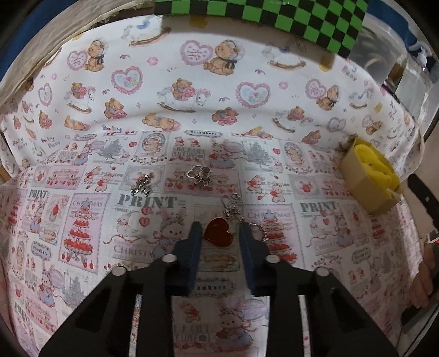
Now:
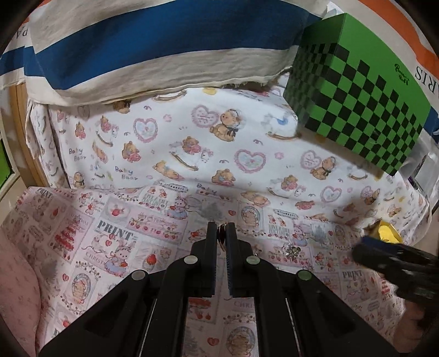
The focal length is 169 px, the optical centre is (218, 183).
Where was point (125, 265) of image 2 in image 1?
[40, 221]
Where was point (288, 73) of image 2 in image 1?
out of view
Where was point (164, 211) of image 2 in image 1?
[72, 162]
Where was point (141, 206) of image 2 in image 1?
[56, 164]
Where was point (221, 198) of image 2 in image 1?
[126, 133]
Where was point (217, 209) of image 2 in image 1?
[118, 145]
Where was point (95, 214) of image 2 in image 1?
[28, 186]
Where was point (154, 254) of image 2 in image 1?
[58, 204]
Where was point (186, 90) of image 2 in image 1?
[62, 47]
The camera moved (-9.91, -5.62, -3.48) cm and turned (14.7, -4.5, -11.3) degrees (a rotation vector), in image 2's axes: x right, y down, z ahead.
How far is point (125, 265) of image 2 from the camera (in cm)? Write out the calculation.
In image 1: (40, 221)
Lens distortion: too large to triangulate
Depth ≈ 14.4 cm
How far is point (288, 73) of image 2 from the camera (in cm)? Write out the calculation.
In image 1: out of view, so can't triangulate
Depth ≈ 20.8 cm
